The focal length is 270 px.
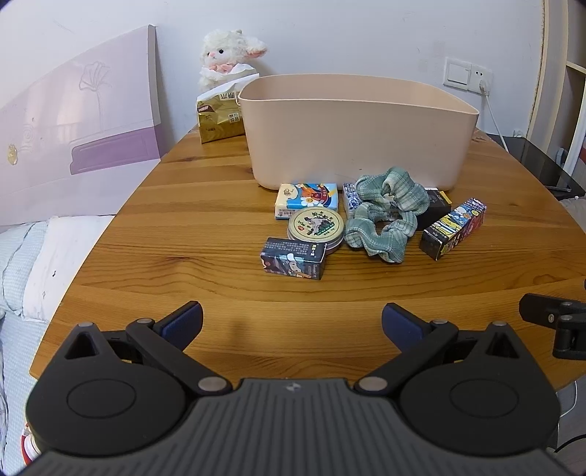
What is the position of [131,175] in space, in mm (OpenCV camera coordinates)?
(-468, -186, 672)

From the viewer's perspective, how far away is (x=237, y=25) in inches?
20.35

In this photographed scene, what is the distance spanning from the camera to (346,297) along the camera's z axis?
0.704 ft

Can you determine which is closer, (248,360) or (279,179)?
(248,360)

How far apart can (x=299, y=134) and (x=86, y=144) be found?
29.15 inches

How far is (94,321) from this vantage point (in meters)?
0.195

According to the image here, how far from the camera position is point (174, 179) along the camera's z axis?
375 millimetres

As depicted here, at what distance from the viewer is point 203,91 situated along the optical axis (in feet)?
1.726

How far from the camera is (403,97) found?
39.5 cm

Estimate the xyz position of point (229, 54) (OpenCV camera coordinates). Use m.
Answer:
(-0.142, -0.404, 0.486)

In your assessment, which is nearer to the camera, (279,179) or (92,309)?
(92,309)

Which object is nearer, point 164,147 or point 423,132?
point 423,132

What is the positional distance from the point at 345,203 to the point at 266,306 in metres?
0.142

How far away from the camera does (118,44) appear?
47.4cm

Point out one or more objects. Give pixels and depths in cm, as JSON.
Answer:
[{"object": "small dark box", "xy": [293, 258], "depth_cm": 21.7}, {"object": "long cartoon box", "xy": [454, 228], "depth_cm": 23.8}, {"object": "gold tissue pack", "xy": [219, 117], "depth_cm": 45.6}, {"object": "round tin", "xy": [315, 227], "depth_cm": 24.8}, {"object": "green scrunchie", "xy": [384, 214], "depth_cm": 24.7}, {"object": "peach plastic bin", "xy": [351, 131], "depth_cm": 25.7}]

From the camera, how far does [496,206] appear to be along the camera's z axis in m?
0.304

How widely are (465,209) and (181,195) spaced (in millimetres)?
350

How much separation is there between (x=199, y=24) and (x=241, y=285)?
2.230 feet
